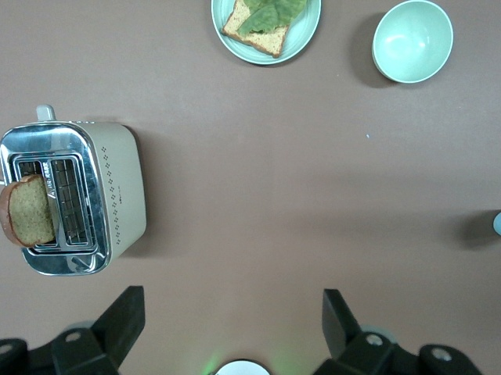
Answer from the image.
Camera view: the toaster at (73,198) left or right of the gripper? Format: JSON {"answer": "left"}
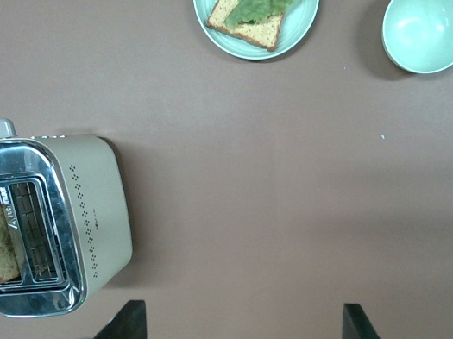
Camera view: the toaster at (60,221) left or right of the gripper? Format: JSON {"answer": "left"}
